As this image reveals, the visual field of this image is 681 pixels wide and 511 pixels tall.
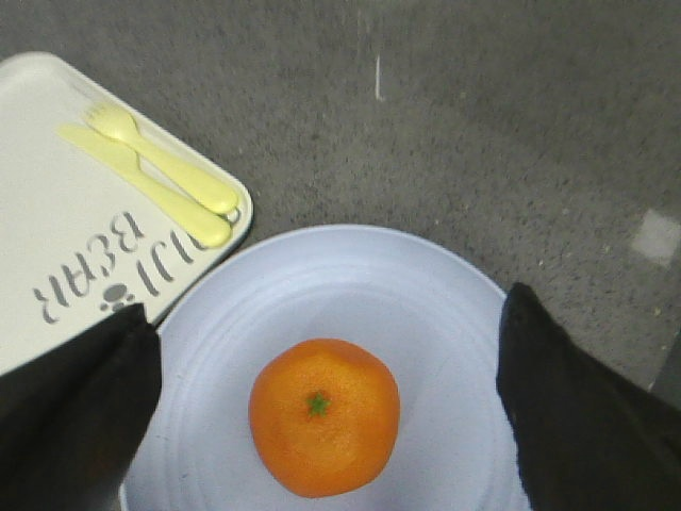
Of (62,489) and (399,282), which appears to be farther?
(399,282)

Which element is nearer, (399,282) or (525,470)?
(525,470)

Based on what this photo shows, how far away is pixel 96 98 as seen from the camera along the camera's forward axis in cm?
41.8

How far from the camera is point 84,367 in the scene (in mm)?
79

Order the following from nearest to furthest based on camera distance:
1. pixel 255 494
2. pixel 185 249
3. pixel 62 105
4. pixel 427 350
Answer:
pixel 255 494
pixel 427 350
pixel 185 249
pixel 62 105

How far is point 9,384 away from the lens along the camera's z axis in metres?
0.071

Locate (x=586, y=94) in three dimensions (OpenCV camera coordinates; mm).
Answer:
(194, -109, 415)

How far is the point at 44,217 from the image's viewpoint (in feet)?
1.193

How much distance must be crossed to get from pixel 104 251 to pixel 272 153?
135 millimetres

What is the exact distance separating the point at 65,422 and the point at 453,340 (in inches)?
10.15

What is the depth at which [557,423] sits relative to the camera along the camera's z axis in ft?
0.280

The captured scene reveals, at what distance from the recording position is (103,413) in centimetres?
8.2

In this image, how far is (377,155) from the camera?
0.389 metres

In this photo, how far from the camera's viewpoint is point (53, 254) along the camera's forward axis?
1.139ft

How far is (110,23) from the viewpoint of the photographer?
0.479 metres

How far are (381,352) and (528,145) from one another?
19.6 cm

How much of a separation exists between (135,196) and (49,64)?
0.162 m

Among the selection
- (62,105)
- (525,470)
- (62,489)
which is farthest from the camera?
(62,105)

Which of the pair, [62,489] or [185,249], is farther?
[185,249]

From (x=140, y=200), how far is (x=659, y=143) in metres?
0.377

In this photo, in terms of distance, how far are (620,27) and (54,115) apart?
0.478 m

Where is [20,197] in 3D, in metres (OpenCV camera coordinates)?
(-0.228, -0.024, 0.374)

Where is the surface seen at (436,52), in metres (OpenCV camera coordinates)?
(0.081, -0.153, 0.447)
